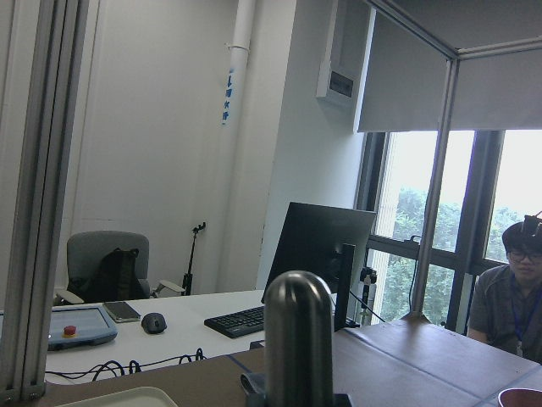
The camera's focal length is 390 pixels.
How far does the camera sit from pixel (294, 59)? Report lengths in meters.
about 2.5 metres
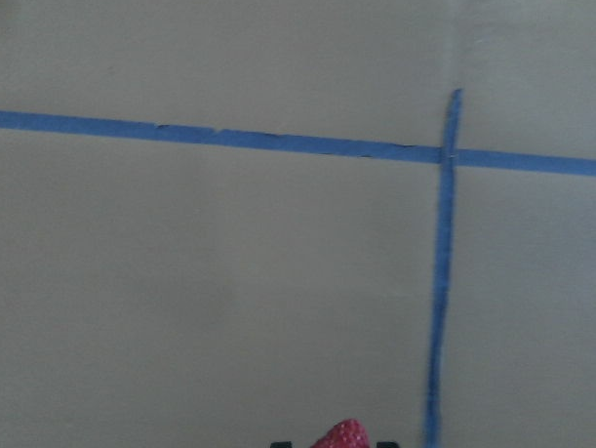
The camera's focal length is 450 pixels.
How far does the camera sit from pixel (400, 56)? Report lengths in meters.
about 0.3 metres
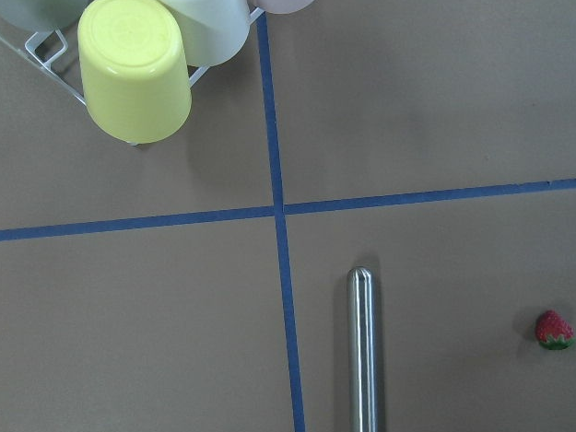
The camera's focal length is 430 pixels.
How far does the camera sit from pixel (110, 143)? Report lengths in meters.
about 0.4 metres
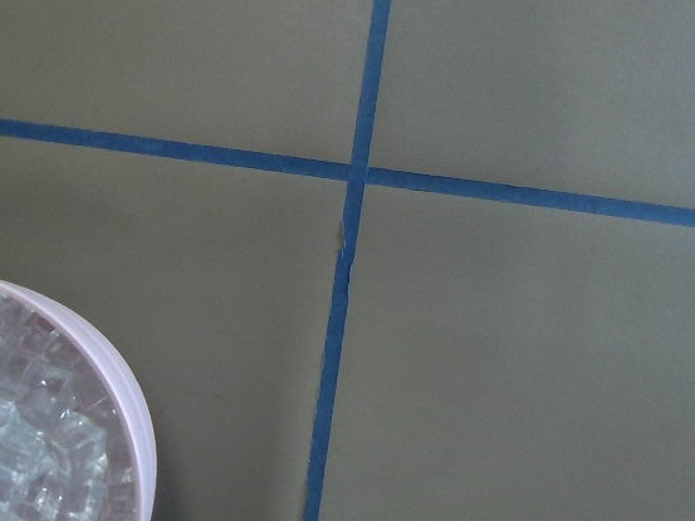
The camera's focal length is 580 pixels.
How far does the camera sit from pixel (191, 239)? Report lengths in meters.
about 0.3 metres
